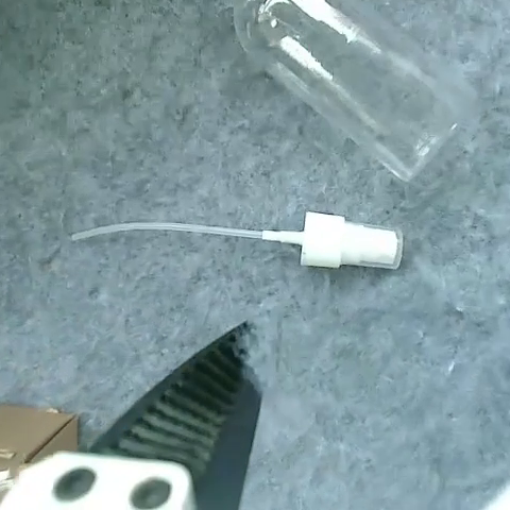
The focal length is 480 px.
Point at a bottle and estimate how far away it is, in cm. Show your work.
Location: (356, 69)
Edges: (313, 107), (381, 21)
Span in the image = √((381 - 313)² + (107 - 21)²) = 110 px
True span ≈ 4.4 cm
Depth = focal length · true span / span in the image = 480 · 4.4 / 110 = 19.2 cm
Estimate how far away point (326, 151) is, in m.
0.209
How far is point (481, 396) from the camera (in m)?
0.216
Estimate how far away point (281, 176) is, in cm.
21.2
